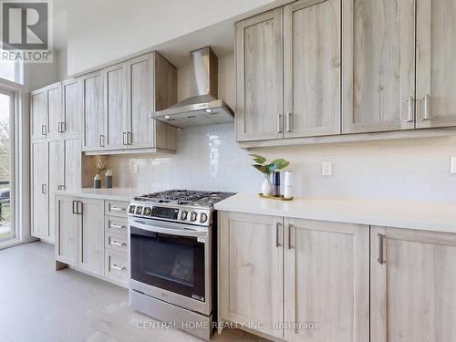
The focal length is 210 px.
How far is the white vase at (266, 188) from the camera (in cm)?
184.1
